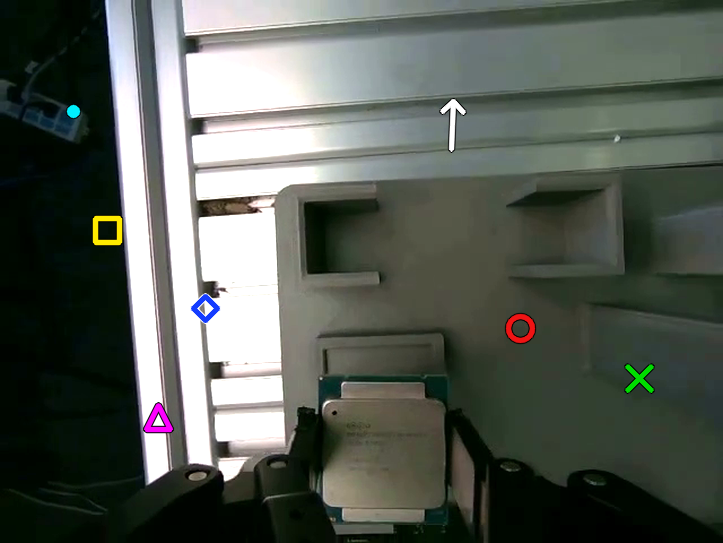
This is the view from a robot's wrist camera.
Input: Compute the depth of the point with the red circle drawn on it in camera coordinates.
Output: 20.8 centimetres.
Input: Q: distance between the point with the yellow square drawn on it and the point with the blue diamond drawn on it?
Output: It comes to 99.3 centimetres.
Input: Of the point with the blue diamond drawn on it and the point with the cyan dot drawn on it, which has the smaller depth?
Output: The point with the blue diamond drawn on it is nearer the lens.
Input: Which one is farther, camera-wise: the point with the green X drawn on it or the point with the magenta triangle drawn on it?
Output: The point with the magenta triangle drawn on it is more distant.
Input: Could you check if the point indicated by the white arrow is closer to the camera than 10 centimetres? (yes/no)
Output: No
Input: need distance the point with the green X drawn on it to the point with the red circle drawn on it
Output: 5.4 centimetres
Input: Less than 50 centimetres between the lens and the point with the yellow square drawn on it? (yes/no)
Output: No
